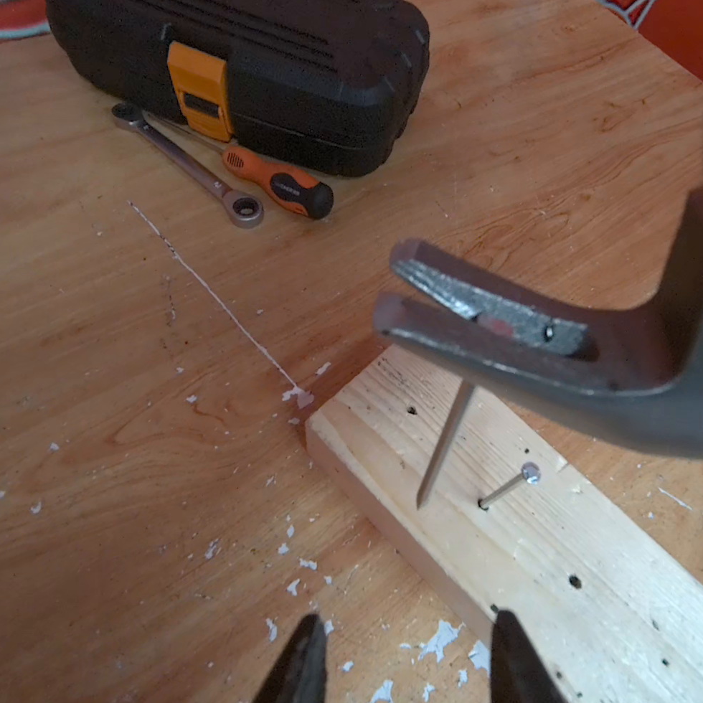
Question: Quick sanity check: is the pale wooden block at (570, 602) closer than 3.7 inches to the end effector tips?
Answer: no

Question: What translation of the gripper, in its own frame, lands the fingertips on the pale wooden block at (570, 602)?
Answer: right by 2.7 inches, then down by 3.4 inches, then forward by 3.0 inches

